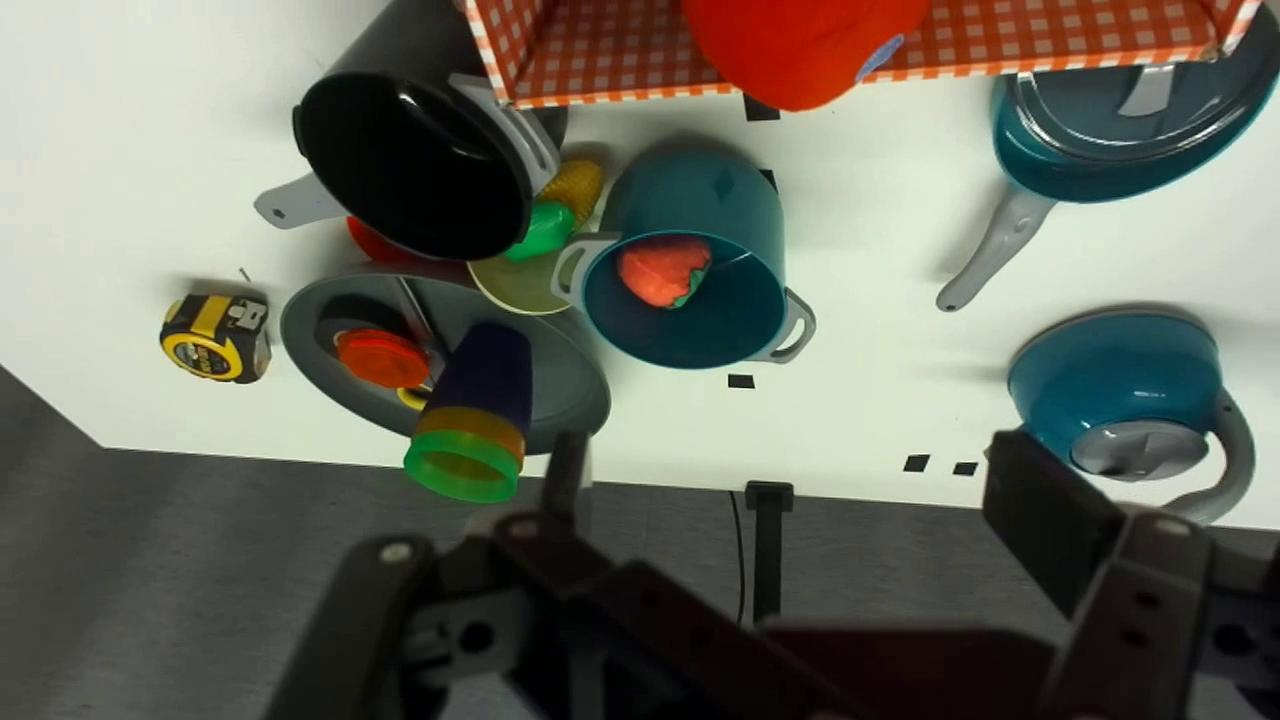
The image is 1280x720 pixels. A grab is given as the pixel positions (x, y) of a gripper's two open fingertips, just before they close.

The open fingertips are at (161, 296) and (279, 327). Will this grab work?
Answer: Yes

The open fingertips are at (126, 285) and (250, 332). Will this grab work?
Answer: No

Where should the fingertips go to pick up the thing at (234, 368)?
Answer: [[168, 298], [277, 360]]

